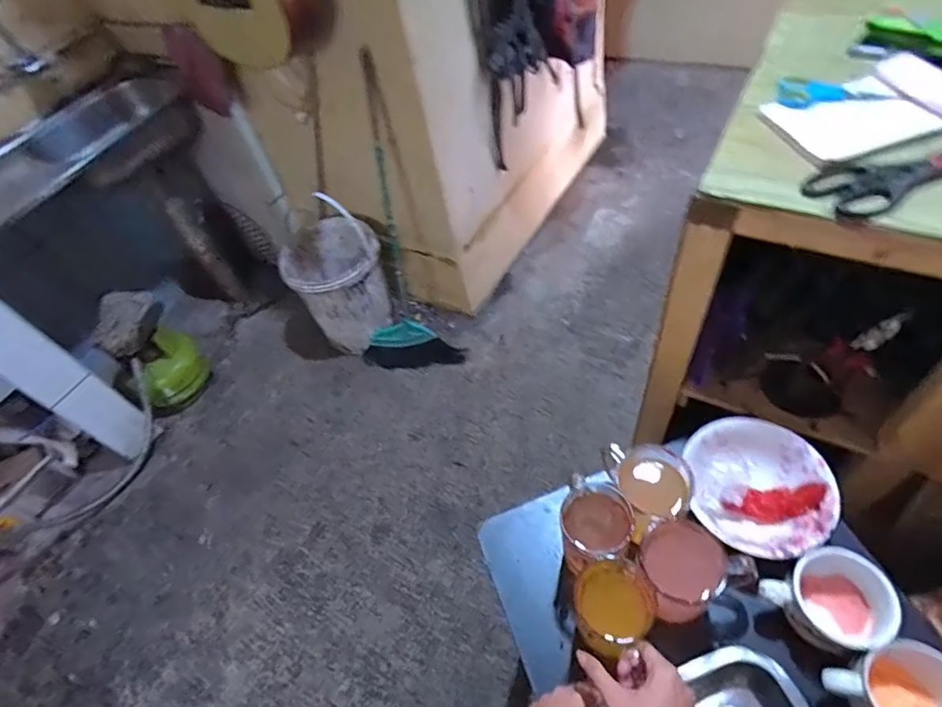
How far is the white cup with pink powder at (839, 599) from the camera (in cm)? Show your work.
Edges: (759, 594), (898, 595)
Actual size ~ 13.9 cm
Size in pixels = sqrt((898 - 759)**2 + (595 - 594)**2) = 139 px
Focal length ~ 530 px
Depth = focal length * actual size / size in pixels = 530 * 13.9 / 139 = 53.0 cm
